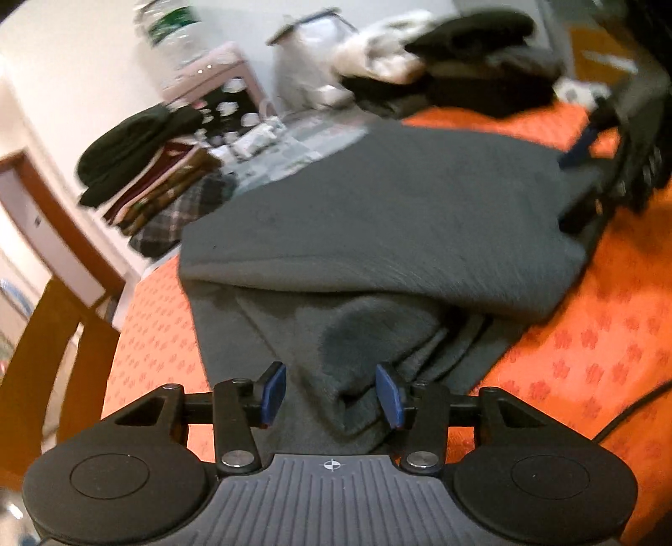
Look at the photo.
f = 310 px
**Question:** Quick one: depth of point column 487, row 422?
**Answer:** 2.8 inches

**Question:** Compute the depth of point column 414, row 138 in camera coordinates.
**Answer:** 13.3 inches

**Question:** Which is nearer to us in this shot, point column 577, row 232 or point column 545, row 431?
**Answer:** point column 545, row 431

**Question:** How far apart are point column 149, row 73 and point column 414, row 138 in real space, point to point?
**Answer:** 41.8 inches

